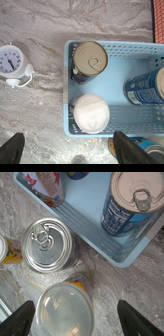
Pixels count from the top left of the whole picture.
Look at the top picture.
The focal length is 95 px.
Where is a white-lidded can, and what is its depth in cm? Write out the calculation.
Location: (91, 113)
Opposite edges: (74, 120), (108, 105)
Size in the image = √((108 − 74)² + (120 − 105)²) = 37 px
Physical size ≈ 6.5 cm
Distance = focal length × physical size ÷ size in the image = 95 × 6.5 ÷ 37 = 16.7 cm
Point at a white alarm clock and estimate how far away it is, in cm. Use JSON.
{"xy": [9, 63], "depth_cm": 27.1}
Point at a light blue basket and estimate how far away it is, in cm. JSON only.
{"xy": [141, 120], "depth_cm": 29.1}
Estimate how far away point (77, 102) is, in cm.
17.3
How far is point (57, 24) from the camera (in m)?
0.332
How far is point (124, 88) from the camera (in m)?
0.299
